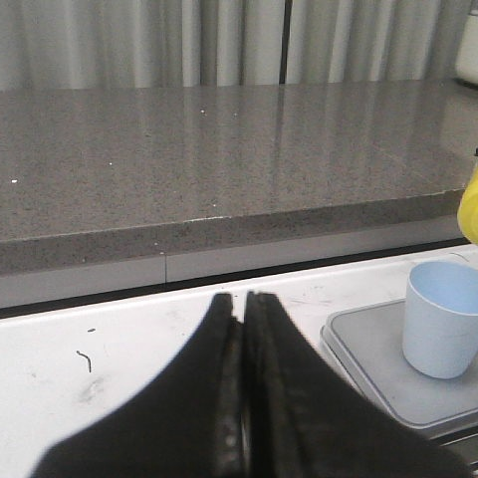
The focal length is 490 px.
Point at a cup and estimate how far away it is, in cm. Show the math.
Pixel: (451, 294)
Edges: (414, 367), (467, 267)
Size in the image = sqrt((467 - 414)^2 + (367 - 267)^2) = 113 px
Physical size ≈ 10.1 cm
Distance = focal length * physical size / size in the image = 490 * 10.1 / 113 = 43.8 cm
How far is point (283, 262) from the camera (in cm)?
63.7
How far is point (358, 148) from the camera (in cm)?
79.6
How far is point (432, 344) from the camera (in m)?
0.412
